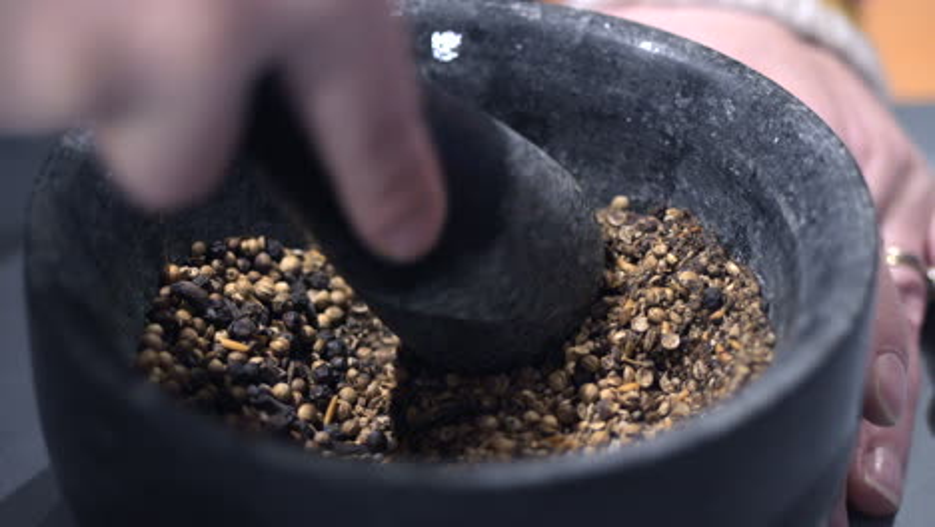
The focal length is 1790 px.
How wide is the pestle at (480,248) where the fingers would close on it? Roughly 1.7 in.
